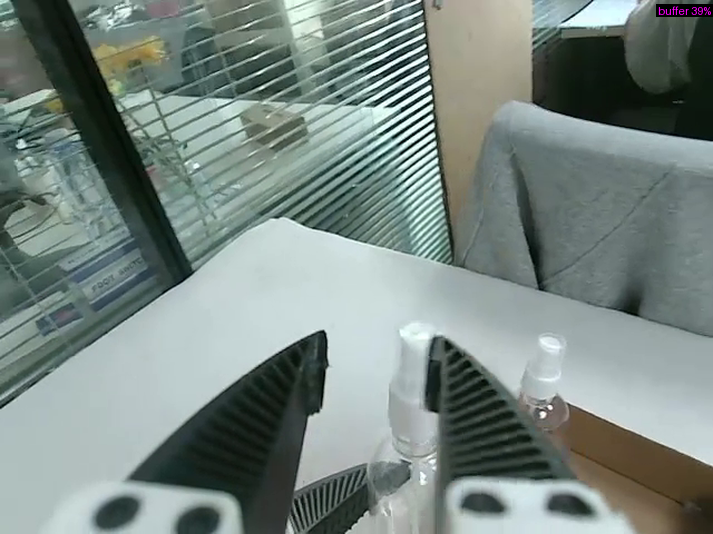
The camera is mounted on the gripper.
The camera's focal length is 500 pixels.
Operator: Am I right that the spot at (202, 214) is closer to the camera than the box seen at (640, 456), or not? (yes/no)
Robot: No.
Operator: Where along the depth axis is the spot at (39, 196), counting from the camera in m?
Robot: 0.678 m.
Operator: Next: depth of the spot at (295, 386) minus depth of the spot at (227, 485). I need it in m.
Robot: 0.026 m.
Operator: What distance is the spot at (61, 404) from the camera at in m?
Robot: 0.557 m.
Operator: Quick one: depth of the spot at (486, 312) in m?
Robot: 0.532 m.
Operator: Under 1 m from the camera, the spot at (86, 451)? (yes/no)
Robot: Yes.
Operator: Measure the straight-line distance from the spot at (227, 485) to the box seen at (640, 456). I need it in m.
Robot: 0.380 m.
